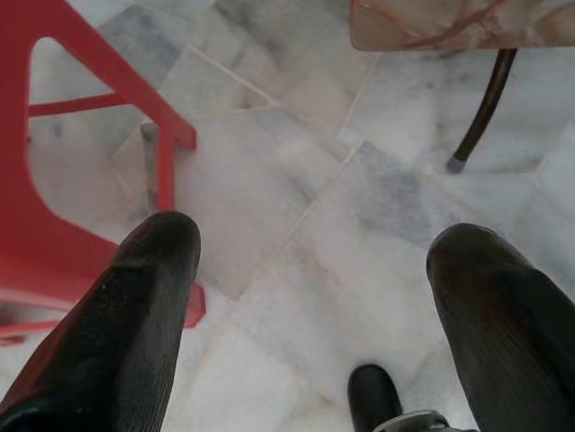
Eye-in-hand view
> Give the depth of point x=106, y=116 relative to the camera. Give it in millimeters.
749 mm.
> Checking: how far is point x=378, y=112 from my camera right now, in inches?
28.7 in.
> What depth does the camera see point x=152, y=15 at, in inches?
31.6 in.
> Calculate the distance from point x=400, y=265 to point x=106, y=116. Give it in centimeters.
54.9 cm.
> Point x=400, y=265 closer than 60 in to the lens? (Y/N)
Y.
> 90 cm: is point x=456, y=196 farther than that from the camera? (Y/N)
N.
